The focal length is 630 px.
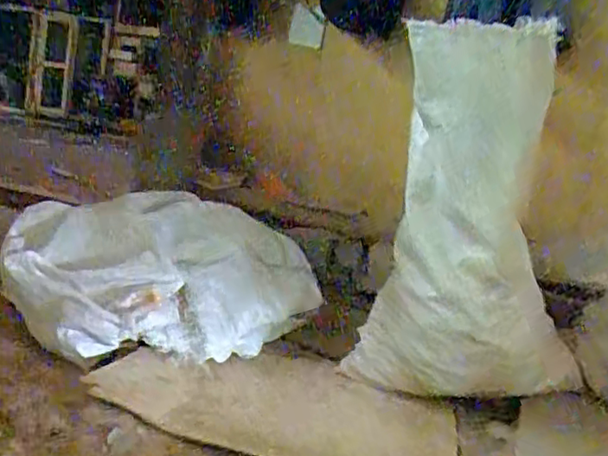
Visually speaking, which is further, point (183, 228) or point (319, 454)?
point (183, 228)

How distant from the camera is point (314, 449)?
4.275 feet

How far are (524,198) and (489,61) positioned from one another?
0.951ft

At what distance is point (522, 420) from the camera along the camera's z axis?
129.6 cm

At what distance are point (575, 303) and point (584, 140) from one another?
1.066ft

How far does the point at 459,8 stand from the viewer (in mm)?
1149

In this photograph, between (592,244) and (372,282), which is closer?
(592,244)

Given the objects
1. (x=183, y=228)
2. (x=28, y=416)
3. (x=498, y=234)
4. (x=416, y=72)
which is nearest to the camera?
(x=28, y=416)

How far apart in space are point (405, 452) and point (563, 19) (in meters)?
0.890

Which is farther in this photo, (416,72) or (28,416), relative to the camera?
(416,72)

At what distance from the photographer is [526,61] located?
1256mm

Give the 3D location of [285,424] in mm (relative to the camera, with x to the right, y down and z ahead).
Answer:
(-39, 415, 1329)

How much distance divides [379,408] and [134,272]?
611 millimetres

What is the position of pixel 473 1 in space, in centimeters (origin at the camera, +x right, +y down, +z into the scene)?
(30.1, -40.4, 115.9)

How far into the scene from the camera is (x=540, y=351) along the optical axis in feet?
4.370

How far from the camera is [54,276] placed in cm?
137.2

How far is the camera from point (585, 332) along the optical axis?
4.282ft

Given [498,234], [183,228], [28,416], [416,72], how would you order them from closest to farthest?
[28,416] → [416,72] → [498,234] → [183,228]

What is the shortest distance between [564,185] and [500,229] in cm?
14.8

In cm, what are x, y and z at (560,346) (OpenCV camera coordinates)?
(51.7, 24.1, 132.6)

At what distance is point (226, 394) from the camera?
4.365ft

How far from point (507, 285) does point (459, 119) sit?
1.191 ft

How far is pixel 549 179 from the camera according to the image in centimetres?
132.1
